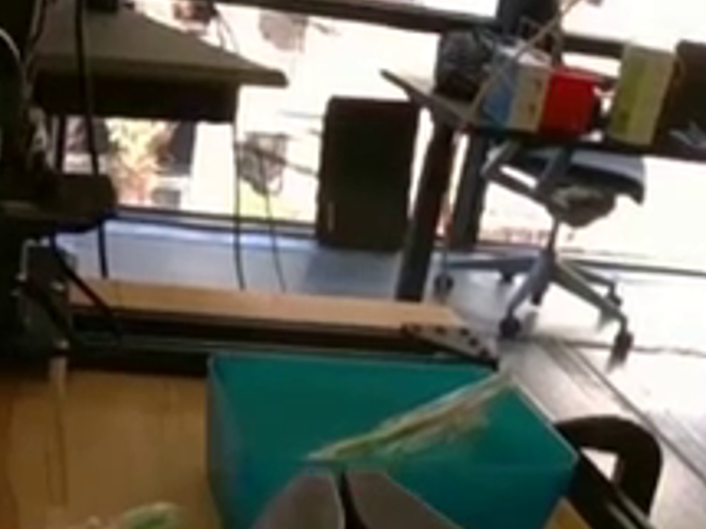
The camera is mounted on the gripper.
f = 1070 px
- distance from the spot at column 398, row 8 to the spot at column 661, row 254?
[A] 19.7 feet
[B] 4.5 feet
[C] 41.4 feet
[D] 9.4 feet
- B
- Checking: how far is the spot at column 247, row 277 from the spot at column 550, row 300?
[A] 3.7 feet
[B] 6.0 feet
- A
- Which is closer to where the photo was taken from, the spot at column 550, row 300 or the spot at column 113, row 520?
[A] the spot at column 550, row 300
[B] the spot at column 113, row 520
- B
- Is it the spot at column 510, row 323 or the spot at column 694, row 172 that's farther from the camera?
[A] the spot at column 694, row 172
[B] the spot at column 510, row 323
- A
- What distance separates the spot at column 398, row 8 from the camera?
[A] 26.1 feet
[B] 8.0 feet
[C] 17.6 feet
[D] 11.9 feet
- D
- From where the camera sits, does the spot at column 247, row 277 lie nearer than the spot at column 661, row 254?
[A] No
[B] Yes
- B
